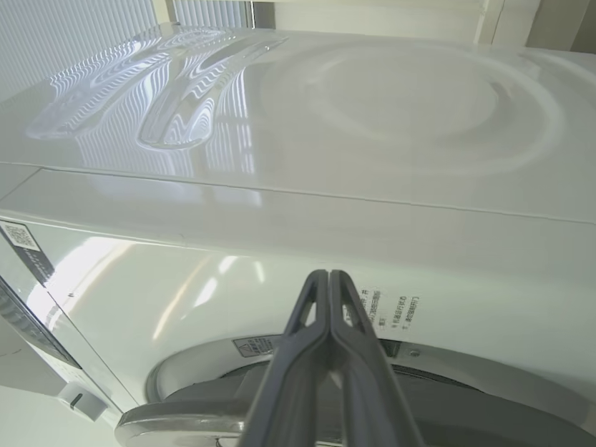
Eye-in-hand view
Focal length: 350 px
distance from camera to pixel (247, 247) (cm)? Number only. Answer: 18.4
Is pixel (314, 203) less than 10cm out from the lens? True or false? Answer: False
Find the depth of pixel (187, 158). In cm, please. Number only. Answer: 24.4
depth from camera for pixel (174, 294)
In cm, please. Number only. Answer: 21.5
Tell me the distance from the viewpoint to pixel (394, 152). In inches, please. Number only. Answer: 9.7
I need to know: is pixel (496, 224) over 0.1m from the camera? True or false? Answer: True
